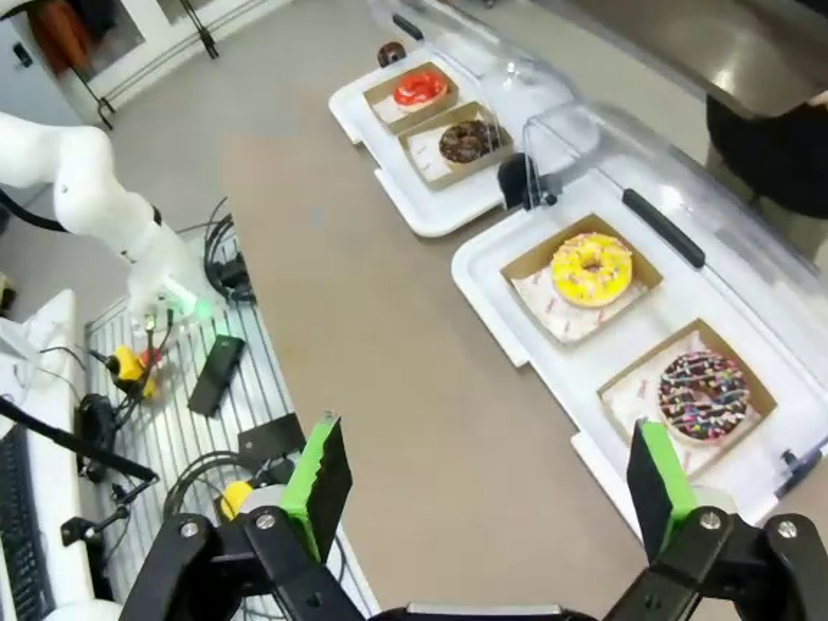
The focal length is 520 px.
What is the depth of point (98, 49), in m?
2.92
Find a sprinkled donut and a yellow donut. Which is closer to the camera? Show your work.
Sprinkled donut: pixel (702, 386), depth ~ 46.9 cm
Yellow donut: pixel (594, 267), depth ~ 59.6 cm
Compare the depths: 46.9 < 59.6
Closer: sprinkled donut
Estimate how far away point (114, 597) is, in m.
0.63
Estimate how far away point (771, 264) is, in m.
0.40
